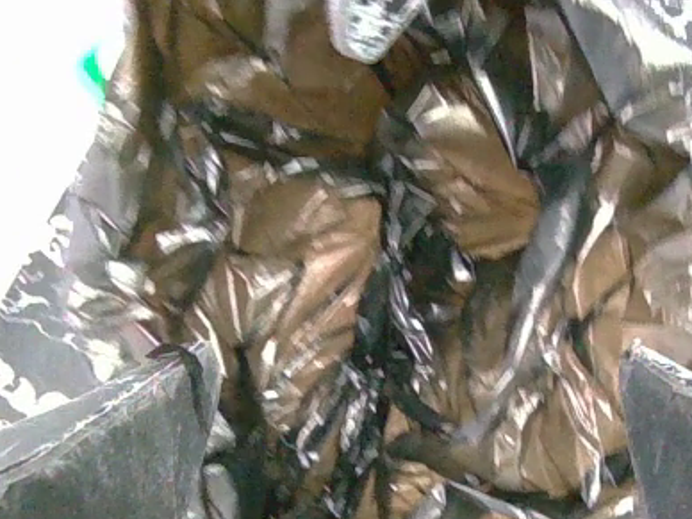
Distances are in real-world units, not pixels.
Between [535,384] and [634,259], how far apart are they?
0.05 m

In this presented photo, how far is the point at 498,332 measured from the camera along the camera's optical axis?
22.2cm

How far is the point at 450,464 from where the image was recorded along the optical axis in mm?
230

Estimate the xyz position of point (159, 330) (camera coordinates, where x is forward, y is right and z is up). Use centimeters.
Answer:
(25.2, -6.5, -2.5)

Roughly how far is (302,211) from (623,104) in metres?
0.15

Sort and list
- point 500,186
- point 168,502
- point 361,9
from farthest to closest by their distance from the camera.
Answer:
point 500,186
point 361,9
point 168,502

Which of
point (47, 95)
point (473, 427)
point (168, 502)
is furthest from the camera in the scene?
point (47, 95)

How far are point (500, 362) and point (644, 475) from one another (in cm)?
9.5

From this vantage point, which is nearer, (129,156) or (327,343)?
(129,156)

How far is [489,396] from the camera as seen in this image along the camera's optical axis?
222 millimetres

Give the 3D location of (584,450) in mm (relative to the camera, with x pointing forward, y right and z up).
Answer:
(204, 73, -58)

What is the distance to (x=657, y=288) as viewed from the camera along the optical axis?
199mm

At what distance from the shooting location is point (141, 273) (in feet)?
0.80

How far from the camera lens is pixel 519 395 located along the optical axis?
216 mm

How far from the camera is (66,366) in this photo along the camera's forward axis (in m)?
0.62

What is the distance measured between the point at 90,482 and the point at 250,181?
22.1 centimetres

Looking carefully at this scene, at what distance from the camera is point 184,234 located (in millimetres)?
259

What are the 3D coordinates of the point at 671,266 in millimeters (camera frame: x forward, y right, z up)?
(197, 96, -2)

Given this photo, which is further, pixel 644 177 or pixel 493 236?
pixel 493 236

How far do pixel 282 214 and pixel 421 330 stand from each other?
82mm

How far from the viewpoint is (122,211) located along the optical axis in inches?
9.50

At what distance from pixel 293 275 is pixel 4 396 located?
0.43 meters

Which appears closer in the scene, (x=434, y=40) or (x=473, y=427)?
(x=473, y=427)
